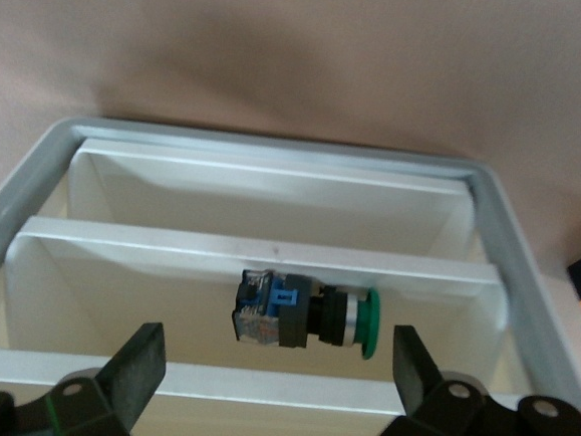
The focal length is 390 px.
Input: I need to line up with the green-capped button near (305,316). How far sideways?
Output: right 1.1 centimeters
Input: How much reach is still needed along the approach axis to get level with the green-capped button near (305,316)?
Output: 4.0 centimeters
